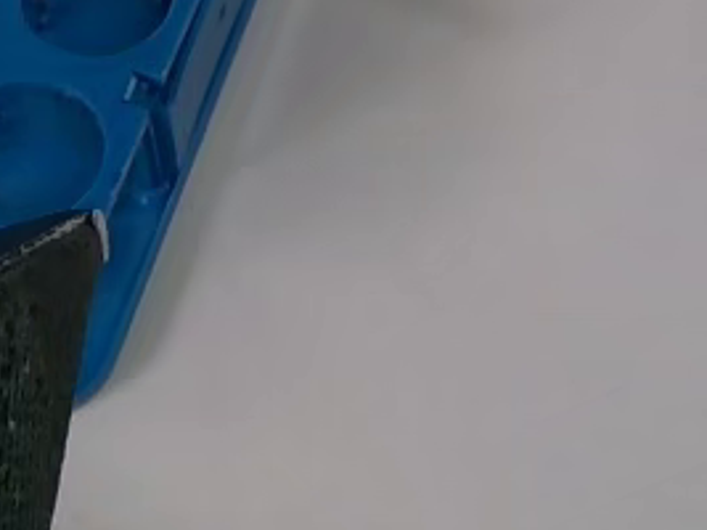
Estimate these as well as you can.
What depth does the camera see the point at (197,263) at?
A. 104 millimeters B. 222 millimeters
B

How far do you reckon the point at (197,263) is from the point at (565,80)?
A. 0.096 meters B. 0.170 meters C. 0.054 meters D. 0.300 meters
A

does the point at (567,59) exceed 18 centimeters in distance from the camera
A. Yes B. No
A

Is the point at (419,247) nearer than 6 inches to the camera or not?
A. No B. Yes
A

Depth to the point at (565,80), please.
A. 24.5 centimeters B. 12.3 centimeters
A

